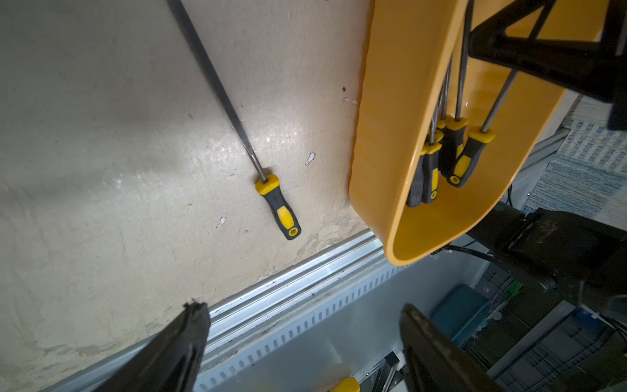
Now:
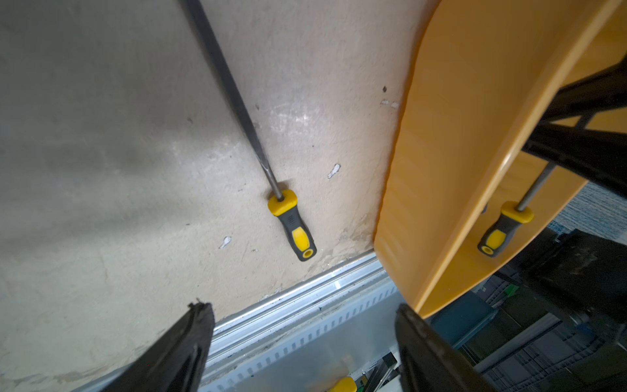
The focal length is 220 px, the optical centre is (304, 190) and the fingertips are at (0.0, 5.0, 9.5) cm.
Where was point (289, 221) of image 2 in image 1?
[274, 201]
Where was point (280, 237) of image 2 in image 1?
[269, 219]
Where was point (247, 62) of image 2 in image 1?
[231, 72]
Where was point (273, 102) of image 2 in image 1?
[254, 101]
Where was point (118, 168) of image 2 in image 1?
[136, 154]
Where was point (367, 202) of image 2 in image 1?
[343, 186]
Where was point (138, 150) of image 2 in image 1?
[152, 140]
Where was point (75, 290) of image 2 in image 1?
[99, 262]
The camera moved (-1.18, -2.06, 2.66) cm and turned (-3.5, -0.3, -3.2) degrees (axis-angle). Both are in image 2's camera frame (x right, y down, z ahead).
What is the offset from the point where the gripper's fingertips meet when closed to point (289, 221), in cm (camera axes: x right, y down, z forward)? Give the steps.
Match in image 1: (274, 201)
Lens distortion: small
Corrected for the turn = (274, 201) rotated by (3.5, 0.3, 3.2) degrees = (275, 186)
Disparity in y = 186 - 221 = -35 px
Pixels from centre = 186 - 190 = -4 px
Depth = (focal length × move down - pixels from centre × move ahead) / disparity = (220 × (-2.06) - (-4) × 2.66) / (-35) = (-453.2 - (-10.64)) / (-35) = -442.56 / (-35) = 12.6 cm
Right of the camera = (x - centre x) × depth / focal length = (289 - 304) × 12.6 / 220 = -0.9 cm
Down from the camera = (y - centre y) × depth / focal length = (221 - 190) × 12.6 / 220 = 1.8 cm
Offset = (right, down, depth) - fingertips = (-0.9, 1.8, 12.6) - (0.0, 5.0, 9.5) = (-0.9, -3.2, 3.1) cm
Between the fingers? no
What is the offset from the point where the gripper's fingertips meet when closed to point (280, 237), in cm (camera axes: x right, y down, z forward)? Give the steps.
Match in image 1: (269, 219)
Lens distortion: small
Corrected for the turn = (269, 219) rotated by (3.5, 0.3, 3.2) degrees = (269, 203)
Disparity in y = 203 - 237 = -34 px
Pixels from centre = 203 - 190 = 13 px
Depth = (focal length × move down - pixels from centre × move ahead) / disparity = (220 × (-2.06) - 13 × 2.66) / (-34) = (-453.2 - 34.58) / (-34) = -487.78 / (-34) = 14.3 cm
Right of the camera ≈ -1.6 cm
Down from the camera ≈ 2.9 cm
Offset = (right, down, depth) - fingertips = (-1.6, 2.9, 14.3) - (0.0, 5.0, 9.5) = (-1.6, -2.1, 4.8) cm
Between the fingers? no
